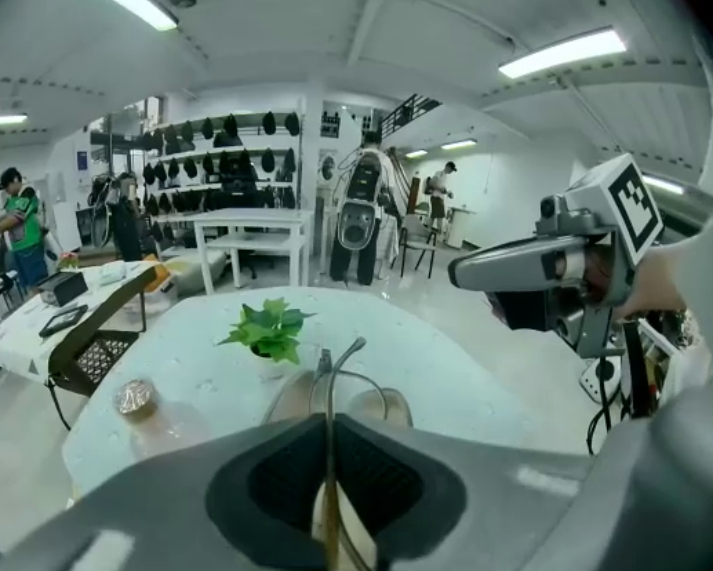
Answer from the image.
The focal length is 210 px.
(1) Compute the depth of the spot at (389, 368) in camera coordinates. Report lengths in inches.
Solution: 11.5
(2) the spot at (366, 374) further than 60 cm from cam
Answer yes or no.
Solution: no
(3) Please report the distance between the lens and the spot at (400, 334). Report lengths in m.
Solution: 0.378
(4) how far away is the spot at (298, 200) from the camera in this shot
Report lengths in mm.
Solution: 2406
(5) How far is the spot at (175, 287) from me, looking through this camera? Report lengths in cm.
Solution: 137.1
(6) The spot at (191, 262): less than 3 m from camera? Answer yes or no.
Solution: yes
